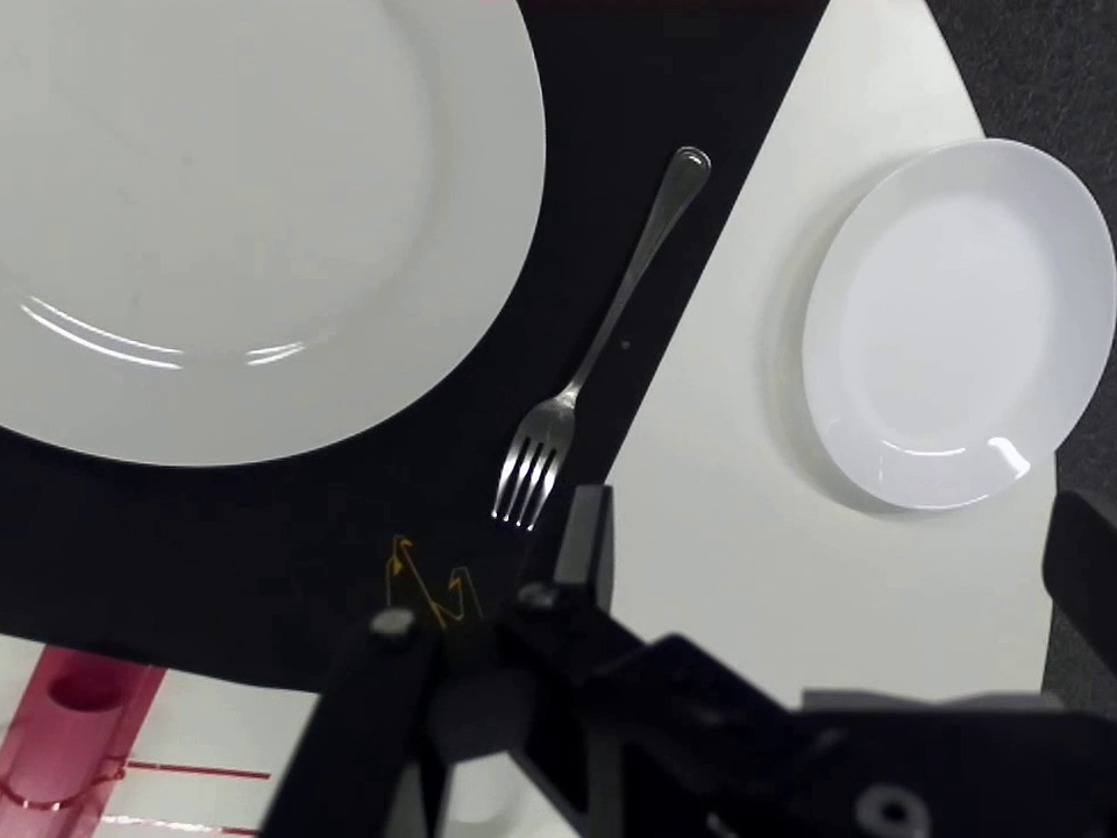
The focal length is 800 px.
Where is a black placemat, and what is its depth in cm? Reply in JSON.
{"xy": [193, 568], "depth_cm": 32.3}
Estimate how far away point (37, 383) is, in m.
0.272
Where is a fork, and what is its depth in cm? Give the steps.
Position in the image: (545, 432)
Opposite edges: (503, 521), (691, 146)
Size in the image = sqrt((691 - 503)^2 + (521 - 146)^2) = 419 px
Physical size ≈ 18.4 cm
Depth = focal length * physical size / size in the image = 800 * 18.4 / 419 = 35.1 cm
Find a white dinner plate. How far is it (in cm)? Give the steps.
Position in the image: (963, 295)
Opposite edges: (888, 502), (1030, 146)
Size in the image = sqrt((1030 - 888)^2 + (502 - 146)^2) = 383 px
Physical size ≈ 19.1 cm
Depth = focal length * physical size / size in the image = 800 * 19.1 / 383 = 39.9 cm
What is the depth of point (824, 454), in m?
0.413
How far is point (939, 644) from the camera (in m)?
0.476
